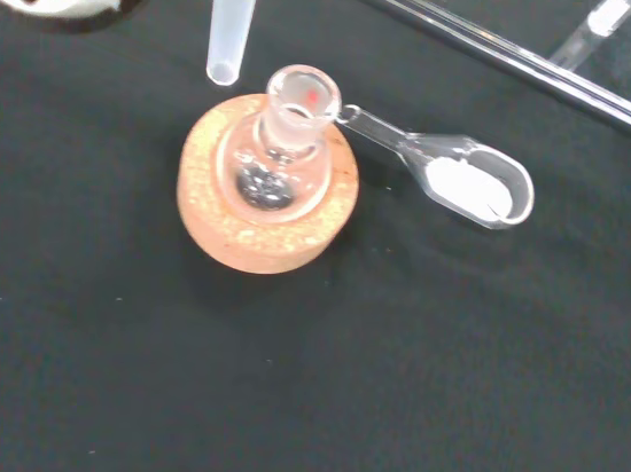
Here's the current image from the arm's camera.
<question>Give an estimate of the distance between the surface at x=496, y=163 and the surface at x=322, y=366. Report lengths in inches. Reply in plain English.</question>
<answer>Roughly 5.2 in in a straight line.</answer>
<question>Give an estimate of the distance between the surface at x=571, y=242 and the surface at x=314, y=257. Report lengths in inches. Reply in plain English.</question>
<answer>Roughly 5.5 in in a straight line.</answer>
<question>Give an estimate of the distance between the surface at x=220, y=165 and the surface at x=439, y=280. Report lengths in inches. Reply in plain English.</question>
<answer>Roughly 4.8 in in a straight line.</answer>
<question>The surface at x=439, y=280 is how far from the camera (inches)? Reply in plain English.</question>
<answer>13.4 in from the camera.</answer>
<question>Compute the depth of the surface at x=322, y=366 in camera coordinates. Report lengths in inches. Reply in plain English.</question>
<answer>About 12.2 in from the camera.</answer>
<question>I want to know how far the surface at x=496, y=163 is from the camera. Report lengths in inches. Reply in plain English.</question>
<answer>The camera is 13.8 in from the surface at x=496, y=163.</answer>
